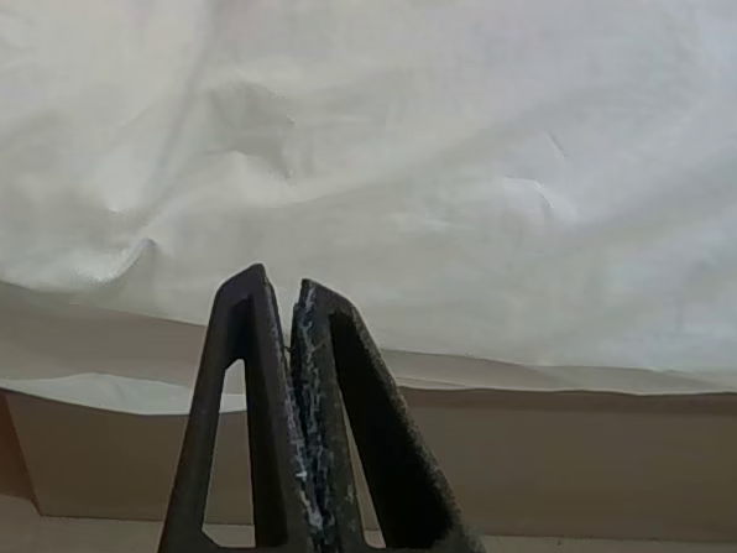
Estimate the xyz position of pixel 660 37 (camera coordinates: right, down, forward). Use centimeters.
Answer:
(14.7, -12.2, 45.3)

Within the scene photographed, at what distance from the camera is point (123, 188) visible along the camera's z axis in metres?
0.430

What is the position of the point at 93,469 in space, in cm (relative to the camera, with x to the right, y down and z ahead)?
(-27.5, 19.3, 75.4)

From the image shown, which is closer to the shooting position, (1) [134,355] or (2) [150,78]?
(2) [150,78]

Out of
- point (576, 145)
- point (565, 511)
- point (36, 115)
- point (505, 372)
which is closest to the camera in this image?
point (36, 115)

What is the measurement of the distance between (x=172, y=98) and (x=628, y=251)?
0.879 feet

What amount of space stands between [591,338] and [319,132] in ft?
0.681

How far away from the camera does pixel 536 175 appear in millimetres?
454

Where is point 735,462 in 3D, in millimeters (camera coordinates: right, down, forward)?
(337, 176, 796)

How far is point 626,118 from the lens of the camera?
1.499 feet

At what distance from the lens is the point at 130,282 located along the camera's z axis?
450mm

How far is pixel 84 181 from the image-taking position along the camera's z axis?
42.2 cm

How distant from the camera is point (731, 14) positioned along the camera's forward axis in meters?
0.455

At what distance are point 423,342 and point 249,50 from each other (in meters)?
0.196

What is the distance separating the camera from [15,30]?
0.403 metres

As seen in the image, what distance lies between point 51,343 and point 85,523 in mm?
356

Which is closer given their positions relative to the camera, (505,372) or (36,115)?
(36,115)

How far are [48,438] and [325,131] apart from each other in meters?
0.461

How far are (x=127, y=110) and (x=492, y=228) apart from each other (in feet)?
0.684

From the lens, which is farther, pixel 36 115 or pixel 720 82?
pixel 720 82

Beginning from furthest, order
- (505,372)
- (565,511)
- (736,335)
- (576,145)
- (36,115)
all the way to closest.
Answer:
(565,511)
(505,372)
(736,335)
(576,145)
(36,115)

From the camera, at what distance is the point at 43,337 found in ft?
1.766

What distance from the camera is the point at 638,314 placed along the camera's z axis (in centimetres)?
50.1
